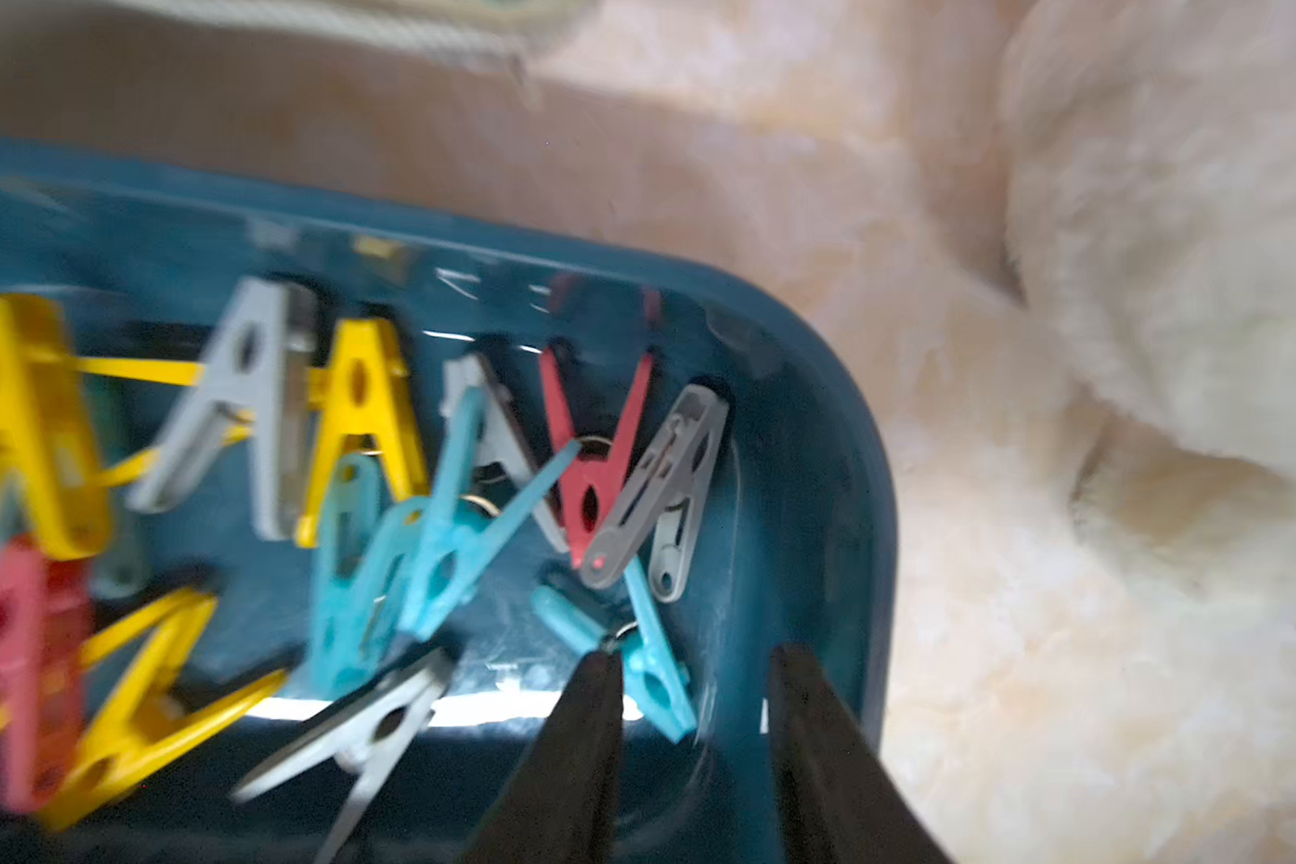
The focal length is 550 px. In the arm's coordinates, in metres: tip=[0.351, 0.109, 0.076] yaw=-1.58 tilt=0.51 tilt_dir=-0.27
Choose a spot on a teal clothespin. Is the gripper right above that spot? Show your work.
Teal clothespin: at (654, 662)
Where the gripper would land: (661, 579)
Error right in the image ≈ -0.002 m
Error up in the image ≈ -0.021 m
Image right, in the arm's axes = (cos(yaw), sin(yaw)) = (cos(-1.58), sin(-1.58)) = (-0.009, -1.000)
Image up, in the arm's axes = (-sin(yaw), cos(yaw)) = (1.000, -0.009)
Move = error right * image right + error up * image up = -0.002 * (-0.009, -1.000) + (-0.021) * (1.000, -0.009) = (-0.021, 0.002) m
Goal = tip + move = (0.351, 0.109) + (-0.021, 0.002) = (0.330, 0.111) m
Distance to move = sqrt((-0.021)^2 + 0.002^2) = 0.021 m
Lined up (within 0.02 m)? 0.021 >= 0.02, so no
